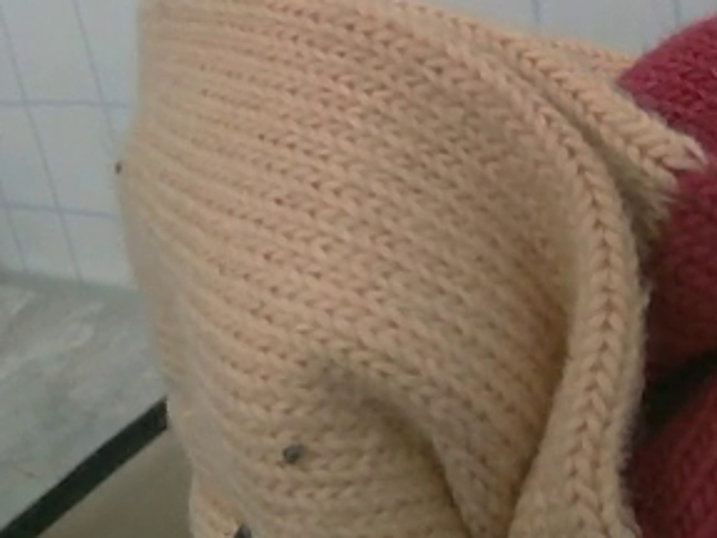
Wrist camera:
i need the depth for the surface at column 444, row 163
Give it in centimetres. 6.5 centimetres
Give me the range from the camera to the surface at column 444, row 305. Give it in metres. 0.065 metres
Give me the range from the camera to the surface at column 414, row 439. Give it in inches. 2.6 inches
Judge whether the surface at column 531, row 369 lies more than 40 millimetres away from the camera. yes
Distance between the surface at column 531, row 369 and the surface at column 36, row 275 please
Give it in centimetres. 69.4 centimetres
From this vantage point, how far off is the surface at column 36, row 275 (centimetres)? 71.6 centimetres
